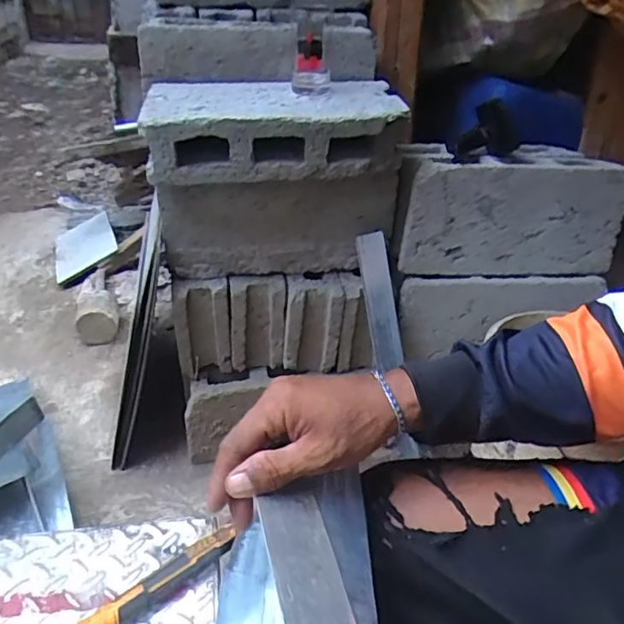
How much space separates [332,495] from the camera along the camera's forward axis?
39.3 cm

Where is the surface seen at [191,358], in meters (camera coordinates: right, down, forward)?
(-0.223, 0.086, 1.045)

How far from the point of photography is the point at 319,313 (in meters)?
1.03

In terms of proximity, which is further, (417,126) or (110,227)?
(110,227)

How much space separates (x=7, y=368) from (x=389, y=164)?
1057mm

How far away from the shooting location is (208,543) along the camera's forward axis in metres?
0.61

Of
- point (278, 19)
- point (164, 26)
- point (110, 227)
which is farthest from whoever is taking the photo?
point (110, 227)

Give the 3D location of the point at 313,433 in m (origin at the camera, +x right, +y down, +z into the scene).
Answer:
(0.001, 0.079, 0.369)

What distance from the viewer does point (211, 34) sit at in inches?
37.73

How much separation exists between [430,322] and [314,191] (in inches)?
13.11

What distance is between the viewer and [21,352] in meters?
1.47

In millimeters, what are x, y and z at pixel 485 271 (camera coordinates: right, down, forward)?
(318, -75, 1043)

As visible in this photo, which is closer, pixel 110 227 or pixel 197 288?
pixel 197 288

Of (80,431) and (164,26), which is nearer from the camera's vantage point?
(164,26)

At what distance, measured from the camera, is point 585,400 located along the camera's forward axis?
394 mm

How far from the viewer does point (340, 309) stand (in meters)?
1.03

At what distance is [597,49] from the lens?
1150 mm

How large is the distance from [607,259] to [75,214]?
6.019 feet

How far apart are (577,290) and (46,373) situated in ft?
3.96

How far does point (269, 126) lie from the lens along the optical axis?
32.17 inches

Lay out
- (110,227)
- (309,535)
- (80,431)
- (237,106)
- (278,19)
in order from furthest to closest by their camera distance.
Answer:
1. (110,227)
2. (80,431)
3. (278,19)
4. (237,106)
5. (309,535)

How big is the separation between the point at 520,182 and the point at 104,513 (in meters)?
0.94

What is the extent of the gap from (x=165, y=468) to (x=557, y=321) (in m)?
0.91
